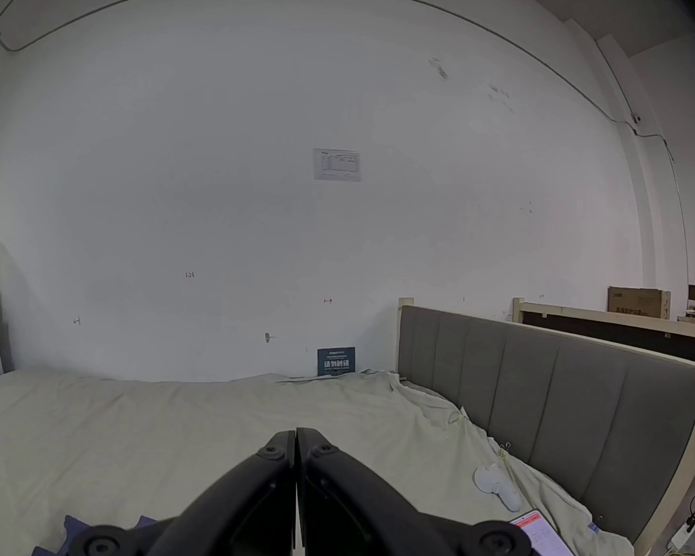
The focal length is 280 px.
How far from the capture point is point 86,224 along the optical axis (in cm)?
96.8

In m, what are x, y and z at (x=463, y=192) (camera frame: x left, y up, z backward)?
(-0.651, 0.476, -1.448)

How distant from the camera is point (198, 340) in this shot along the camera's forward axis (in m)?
1.09

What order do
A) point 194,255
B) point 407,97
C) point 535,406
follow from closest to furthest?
point 535,406 → point 194,255 → point 407,97

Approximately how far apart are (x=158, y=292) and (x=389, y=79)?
1685 mm

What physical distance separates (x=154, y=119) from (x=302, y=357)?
144.7 cm

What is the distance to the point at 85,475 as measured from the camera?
0.29m

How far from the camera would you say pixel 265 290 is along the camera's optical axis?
46.41 inches

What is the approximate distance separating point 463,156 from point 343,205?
32.01 inches

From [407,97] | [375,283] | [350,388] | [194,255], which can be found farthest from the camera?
[407,97]

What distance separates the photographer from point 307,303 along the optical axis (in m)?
1.22

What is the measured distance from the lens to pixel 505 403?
21.03 inches

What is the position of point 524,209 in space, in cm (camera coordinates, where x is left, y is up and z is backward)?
(-114.4, 46.0, -156.2)

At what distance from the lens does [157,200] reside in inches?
42.27

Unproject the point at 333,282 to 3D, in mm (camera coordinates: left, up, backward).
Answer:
(62, -21, -1252)

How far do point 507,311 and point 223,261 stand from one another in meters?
1.55

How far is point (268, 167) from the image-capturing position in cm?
120.4

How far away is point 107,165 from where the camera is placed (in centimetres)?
100.9

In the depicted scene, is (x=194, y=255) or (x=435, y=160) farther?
(x=435, y=160)

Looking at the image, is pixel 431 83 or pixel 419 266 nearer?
pixel 419 266

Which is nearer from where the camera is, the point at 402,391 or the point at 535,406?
the point at 535,406

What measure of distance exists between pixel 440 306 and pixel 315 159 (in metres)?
0.94

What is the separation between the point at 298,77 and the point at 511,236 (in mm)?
1484
